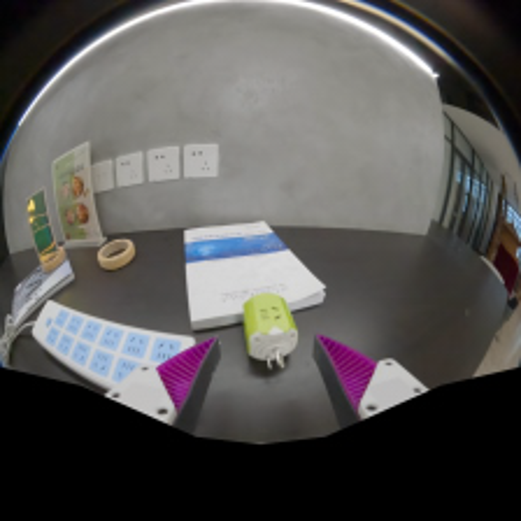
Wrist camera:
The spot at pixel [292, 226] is 0.000 metres above the tabletop.
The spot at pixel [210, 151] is 0.216 metres above the tabletop.
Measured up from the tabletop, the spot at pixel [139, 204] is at 0.086 metres.
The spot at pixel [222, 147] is 0.226 metres above the tabletop.
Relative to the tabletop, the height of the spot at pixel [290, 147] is 0.234 metres.
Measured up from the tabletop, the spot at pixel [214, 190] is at 0.110 metres.
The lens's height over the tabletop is 0.234 metres.
